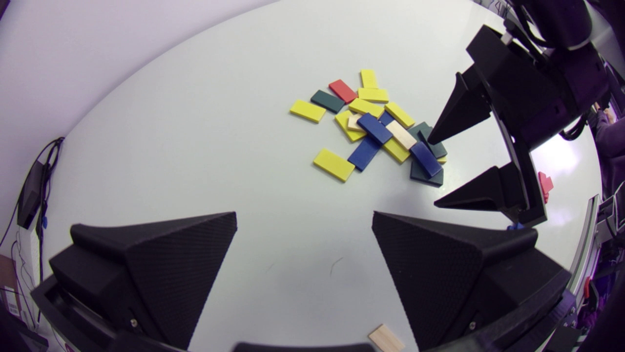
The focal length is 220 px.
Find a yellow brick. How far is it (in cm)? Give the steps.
Position in the image: (339, 167)
Edge pixels: (318, 154), (350, 174)
Span in pixels = sqrt((350 - 318)^2 + (174 - 154)^2) = 38 px
Real span: about 4.1 cm
Depth = focal length * real span / span in pixels = 220 * 4.1 / 38 = 23.7 cm
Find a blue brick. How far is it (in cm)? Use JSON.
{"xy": [369, 123], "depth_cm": 24.7}
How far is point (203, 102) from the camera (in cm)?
31.0
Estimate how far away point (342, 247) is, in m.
0.20
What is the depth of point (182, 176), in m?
0.26
